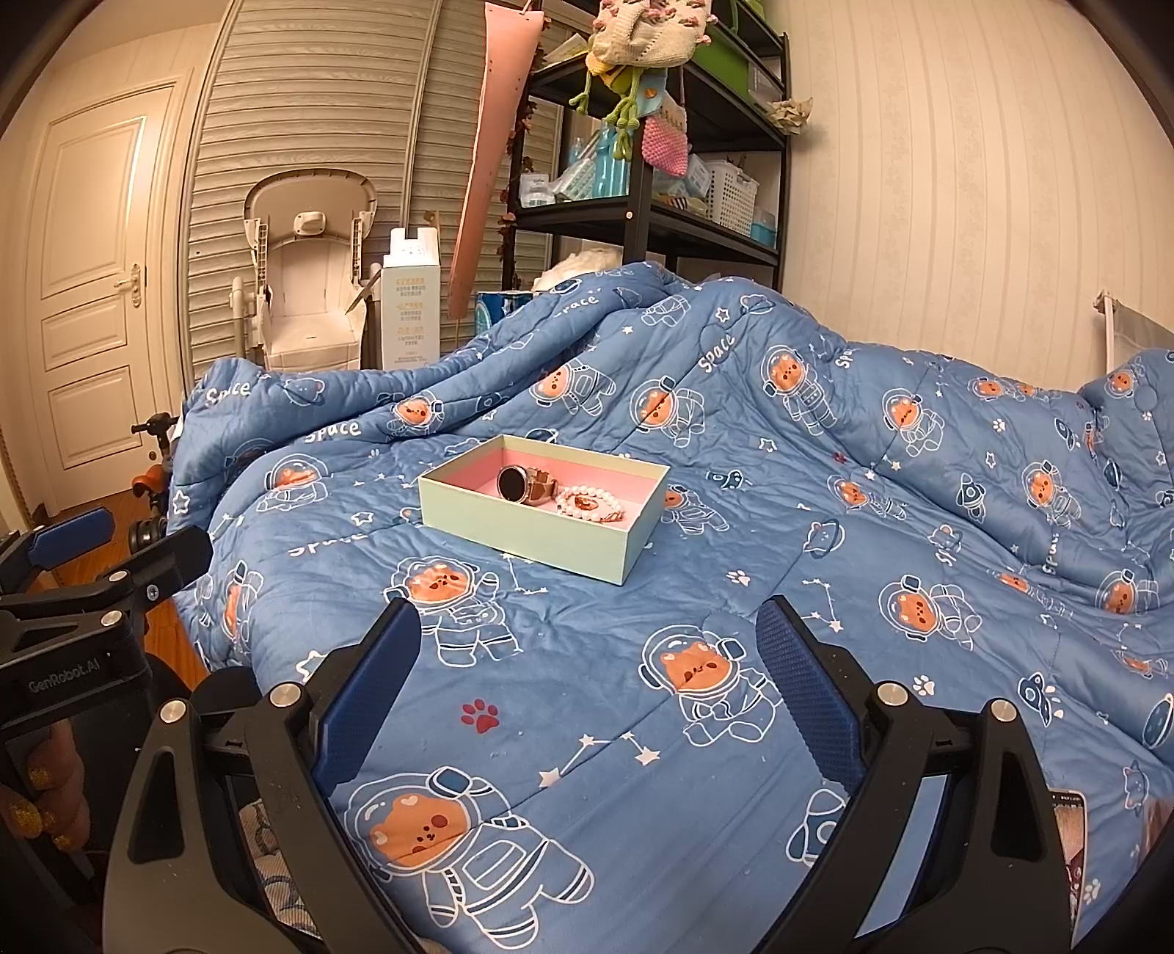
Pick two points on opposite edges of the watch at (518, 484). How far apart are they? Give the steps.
Actual size ≈ 6.0 cm
Edges: (497, 480), (555, 491)
Apparent size = √((555 − 497)² + (491 − 480)²) = 59 px
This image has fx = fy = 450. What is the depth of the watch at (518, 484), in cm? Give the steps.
Distance = focal length × actual size ÷ apparent size = 450 × 6.0 ÷ 59 = 45.8 cm
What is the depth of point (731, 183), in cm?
105.8
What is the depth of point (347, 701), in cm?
6.7
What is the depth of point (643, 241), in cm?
85.7
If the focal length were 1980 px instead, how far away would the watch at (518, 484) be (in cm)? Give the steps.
Distance = focal length × actual size ÷ apparent size = 1980 × 6.0 ÷ 59 = 201.4 cm
